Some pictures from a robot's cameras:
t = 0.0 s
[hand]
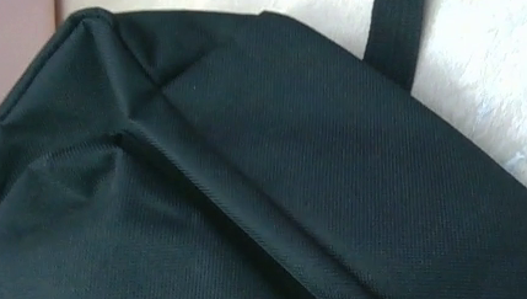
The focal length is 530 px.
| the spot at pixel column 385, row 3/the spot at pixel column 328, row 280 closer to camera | the spot at pixel column 328, row 280 |
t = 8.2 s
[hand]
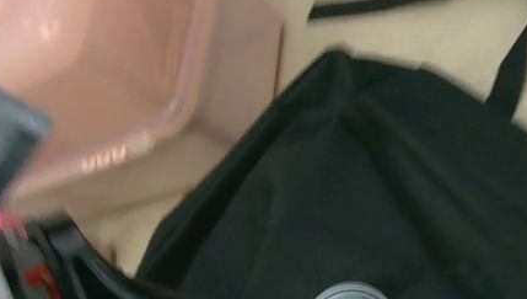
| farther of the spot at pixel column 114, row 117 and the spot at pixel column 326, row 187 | the spot at pixel column 114, row 117 |
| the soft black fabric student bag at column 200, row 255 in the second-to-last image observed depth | 17.3 cm |
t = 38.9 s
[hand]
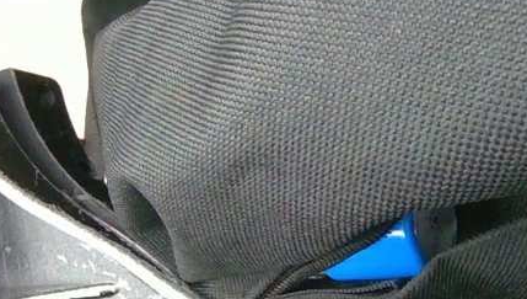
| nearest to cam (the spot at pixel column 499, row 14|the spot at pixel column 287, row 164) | the spot at pixel column 499, row 14 |
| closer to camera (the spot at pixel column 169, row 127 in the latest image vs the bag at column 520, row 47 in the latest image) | the bag at column 520, row 47 in the latest image |
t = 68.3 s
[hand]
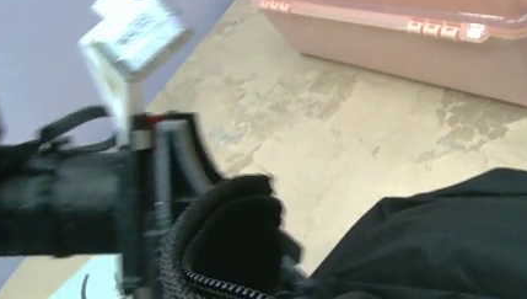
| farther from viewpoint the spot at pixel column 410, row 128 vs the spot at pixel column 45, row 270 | the spot at pixel column 45, row 270 |
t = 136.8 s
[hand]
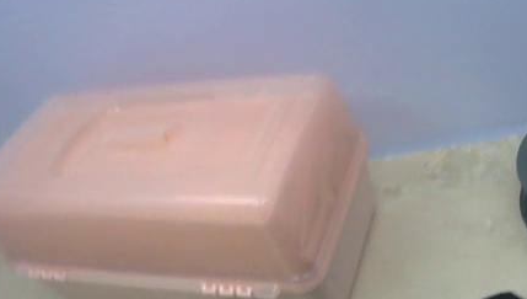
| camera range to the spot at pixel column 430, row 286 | 55.8 cm |
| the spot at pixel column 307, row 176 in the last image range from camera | 49.6 cm |
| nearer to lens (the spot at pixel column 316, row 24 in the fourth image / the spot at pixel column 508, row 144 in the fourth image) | the spot at pixel column 508, row 144 in the fourth image |
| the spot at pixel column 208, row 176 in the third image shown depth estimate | 11.4 cm |
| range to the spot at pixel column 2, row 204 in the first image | 21.3 cm |
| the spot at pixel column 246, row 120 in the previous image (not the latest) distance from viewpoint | 73.7 cm |
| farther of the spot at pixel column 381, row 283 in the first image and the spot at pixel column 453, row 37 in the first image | the spot at pixel column 453, row 37 in the first image |
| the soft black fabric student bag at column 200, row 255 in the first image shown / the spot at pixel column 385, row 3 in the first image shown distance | 12.7 cm |
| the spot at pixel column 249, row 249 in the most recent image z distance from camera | 48.5 cm |
